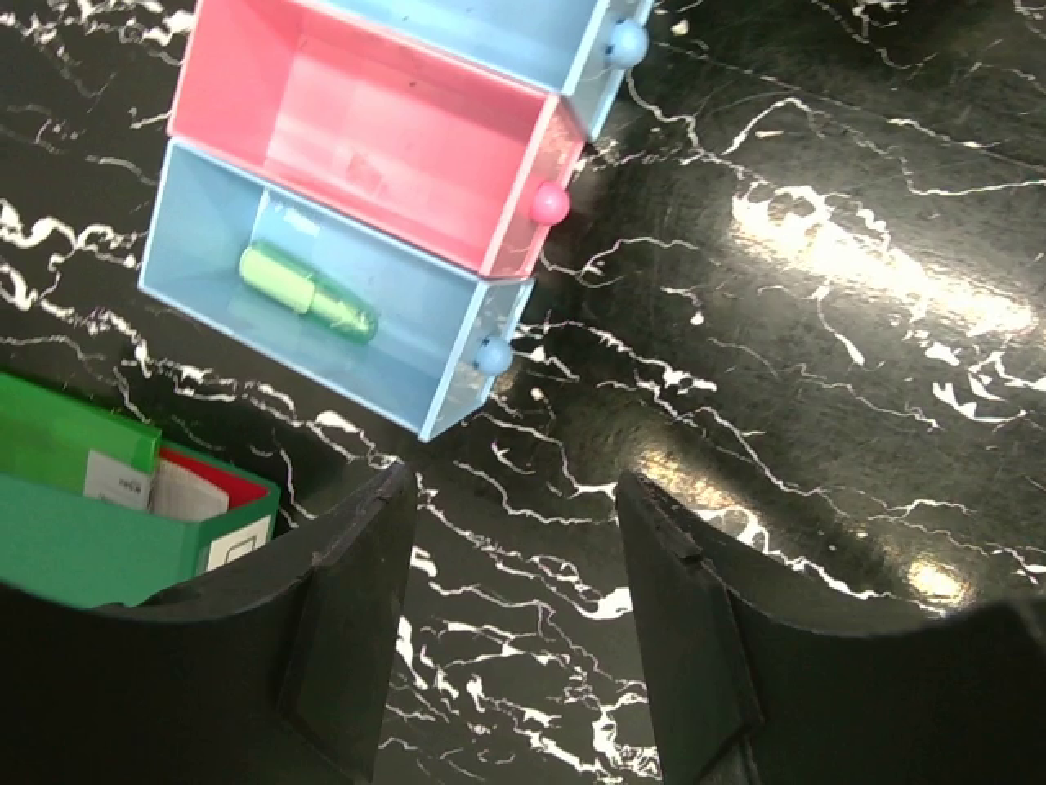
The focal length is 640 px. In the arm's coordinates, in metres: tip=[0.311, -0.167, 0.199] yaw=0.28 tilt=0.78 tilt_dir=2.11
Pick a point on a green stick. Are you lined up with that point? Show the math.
Green stick: pixel (308, 290)
Going straight down, the gripper lands at: (610, 394)
Offset right in the image ≈ -0.163 m
Offset up in the image ≈ 0.053 m
Image right, in the arm's axes = (cos(yaw), sin(yaw)) = (cos(0.28), sin(0.28)) = (0.961, 0.276)
Image up, in the arm's axes = (-sin(yaw), cos(yaw)) = (-0.276, 0.961)
Move = offset right × image right + offset up × image up = -0.163 × (0.961, 0.276) + 0.053 × (-0.276, 0.961) = (-0.171, 0.006) m
New position = tip + move = (0.311, -0.167) + (-0.171, 0.006) = (0.140, -0.161) m
Distance to move = √((-0.171)² + 0.006²) = 0.171 m
Lined up (within 0.02 m)? 0.171 ≥ 0.02, so no
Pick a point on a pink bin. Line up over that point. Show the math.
Pink bin: pixel (368, 139)
Going straight down, the gripper lands at: (610, 394)
Offset right in the image ≈ -0.130 m
Offset up in the image ≈ 0.132 m
Image right, in the arm's axes = (cos(yaw), sin(yaw)) = (cos(0.28), sin(0.28)) = (0.961, 0.276)
Image up, in the arm's axes = (-sin(yaw), cos(yaw)) = (-0.276, 0.961)
Move = offset right × image right + offset up × image up = -0.130 × (0.961, 0.276) + 0.132 × (-0.276, 0.961) = (-0.161, 0.091) m
New position = tip + move = (0.311, -0.167) + (-0.161, 0.091) = (0.150, -0.076) m
Distance to move = √((-0.161)² + 0.091²) = 0.185 m
Lined up before moving (within 0.02 m)? 0.185 ≥ 0.02, so no
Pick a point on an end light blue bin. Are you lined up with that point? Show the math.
End light blue bin: pixel (213, 270)
Going straight down, the gripper lands at: (610, 394)
Offset right in the image ≈ -0.214 m
Offset up in the image ≈ 0.063 m
Image right, in the arm's axes = (cos(yaw), sin(yaw)) = (cos(0.28), sin(0.28)) = (0.961, 0.276)
Image up, in the arm's axes = (-sin(yaw), cos(yaw)) = (-0.276, 0.961)
Move = offset right × image right + offset up × image up = -0.214 × (0.961, 0.276) + 0.063 × (-0.276, 0.961) = (-0.223, 0.001) m
New position = tip + move = (0.311, -0.167) + (-0.223, 0.001) = (0.088, -0.166) m
Distance to move = √((-0.223)² + 0.001²) = 0.223 m
Lined up (within 0.02 m)? 0.223 ≥ 0.02, so no
